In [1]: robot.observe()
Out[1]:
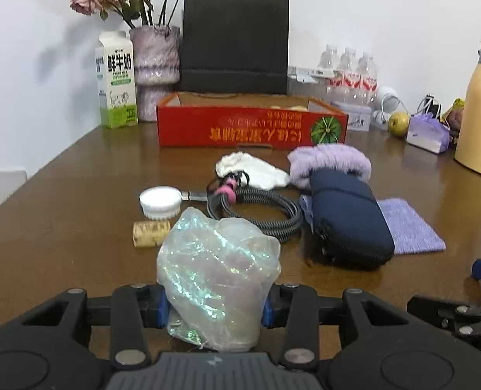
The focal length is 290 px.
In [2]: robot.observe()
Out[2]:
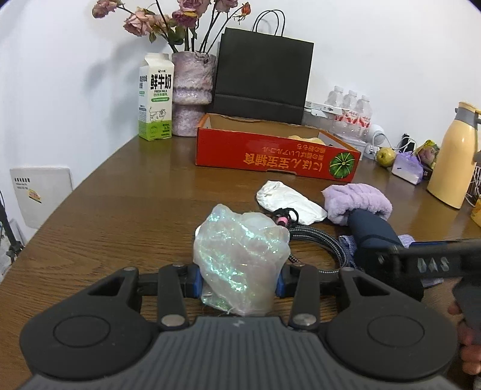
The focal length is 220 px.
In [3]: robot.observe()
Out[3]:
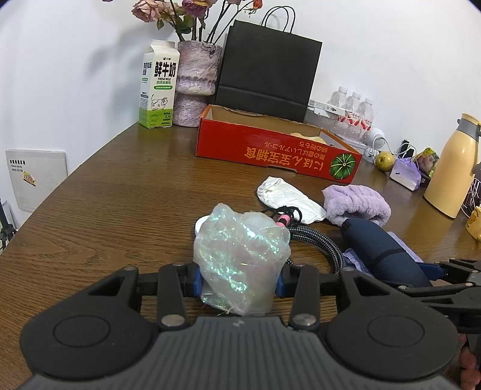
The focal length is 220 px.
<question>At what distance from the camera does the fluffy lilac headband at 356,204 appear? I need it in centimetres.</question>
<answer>26.0</answer>
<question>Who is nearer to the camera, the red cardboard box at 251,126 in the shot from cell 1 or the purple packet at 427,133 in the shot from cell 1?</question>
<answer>red cardboard box</answer>
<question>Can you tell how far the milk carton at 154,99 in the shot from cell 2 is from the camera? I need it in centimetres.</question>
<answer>48.7</answer>
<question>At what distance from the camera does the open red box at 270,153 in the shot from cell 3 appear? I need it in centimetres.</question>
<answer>39.3</answer>
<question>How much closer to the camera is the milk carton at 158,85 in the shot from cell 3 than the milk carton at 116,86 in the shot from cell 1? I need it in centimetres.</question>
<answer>10.4</answer>
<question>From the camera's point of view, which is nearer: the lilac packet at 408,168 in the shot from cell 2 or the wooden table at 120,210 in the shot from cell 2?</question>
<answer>wooden table</answer>
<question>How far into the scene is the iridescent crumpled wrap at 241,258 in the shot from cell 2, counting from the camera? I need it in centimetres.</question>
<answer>11.2</answer>
